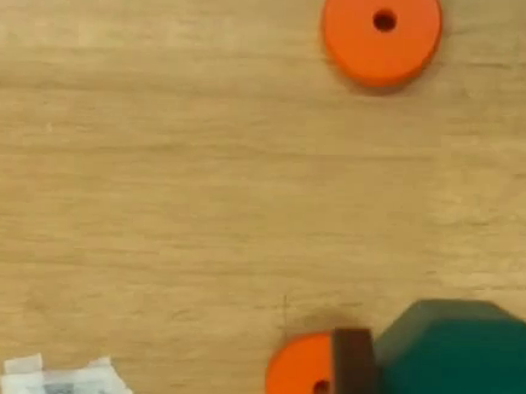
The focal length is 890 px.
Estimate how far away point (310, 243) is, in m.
0.290
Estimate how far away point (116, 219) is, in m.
0.289
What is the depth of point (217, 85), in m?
0.284
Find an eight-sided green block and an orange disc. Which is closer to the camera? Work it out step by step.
Eight-sided green block: pixel (480, 387), depth ~ 15.3 cm
Orange disc: pixel (383, 6), depth ~ 27.2 cm
Comparison: 15.3 < 27.2
Closer to the camera: eight-sided green block
